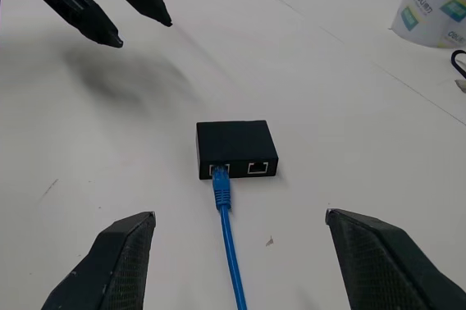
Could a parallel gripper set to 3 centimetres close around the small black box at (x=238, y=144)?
No
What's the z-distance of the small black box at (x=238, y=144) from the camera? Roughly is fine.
9 inches
